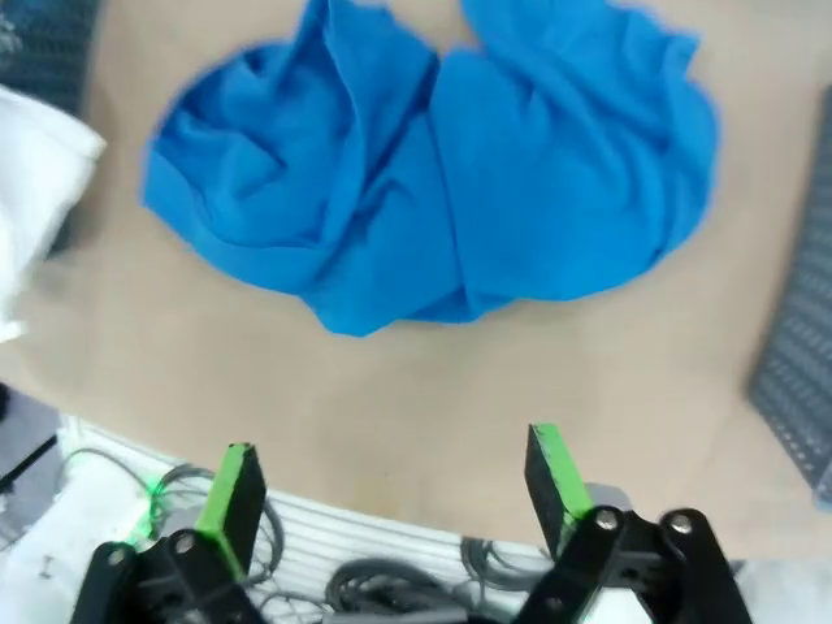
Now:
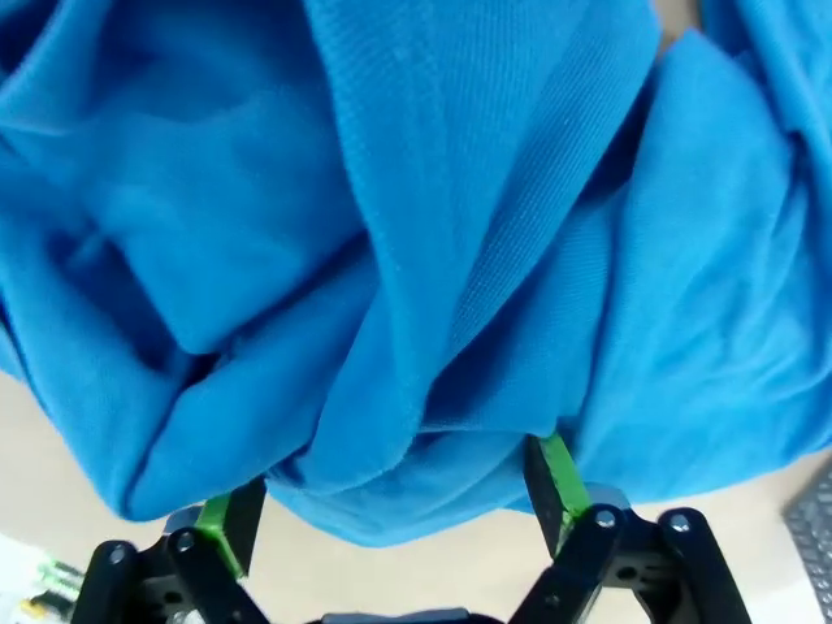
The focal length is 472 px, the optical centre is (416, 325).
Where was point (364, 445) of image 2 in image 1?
[342, 199]
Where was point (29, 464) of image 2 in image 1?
[170, 340]
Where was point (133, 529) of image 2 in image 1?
[232, 388]
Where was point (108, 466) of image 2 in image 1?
[247, 222]
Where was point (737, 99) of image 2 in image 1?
[484, 67]
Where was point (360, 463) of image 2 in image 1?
[341, 207]
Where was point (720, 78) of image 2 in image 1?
[474, 62]
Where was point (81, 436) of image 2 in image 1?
[238, 214]
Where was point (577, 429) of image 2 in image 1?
[451, 222]
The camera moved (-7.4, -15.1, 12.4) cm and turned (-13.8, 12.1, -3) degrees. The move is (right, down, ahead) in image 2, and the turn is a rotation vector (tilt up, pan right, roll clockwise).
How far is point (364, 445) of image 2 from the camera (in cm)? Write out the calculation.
In image 1: (342, 199)
Lens distortion: small
Corrected for the turn = (342, 199) rotated by (13.8, -12.1, 3) degrees = (231, 46)
Shift in y = 46 - 445 = -399 px
Pixels from centre = 46 - 325 = -279 px
Depth = (focal length * move down - pixels from centre * move ahead) / shift = (472 * (-15.1) - (-279) * 12.4) / (-399) = (-7127.2 - (-3459.6)) / (-399) = -3667.6 / (-399) = 9.2 cm
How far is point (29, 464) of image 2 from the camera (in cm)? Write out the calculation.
In image 1: (170, 340)
Lens distortion: too large to triangulate
Estimated depth ~ 17.5 cm
